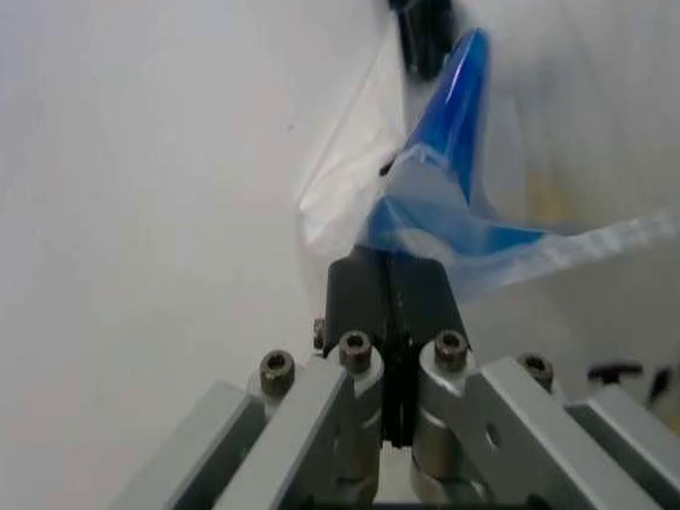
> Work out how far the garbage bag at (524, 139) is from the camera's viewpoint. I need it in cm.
31.4
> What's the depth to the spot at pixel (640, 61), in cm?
34.6
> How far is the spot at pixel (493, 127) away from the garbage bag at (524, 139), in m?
0.026
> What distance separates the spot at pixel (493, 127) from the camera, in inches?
12.4
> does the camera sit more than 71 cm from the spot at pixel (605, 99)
no
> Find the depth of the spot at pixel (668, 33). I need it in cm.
34.8
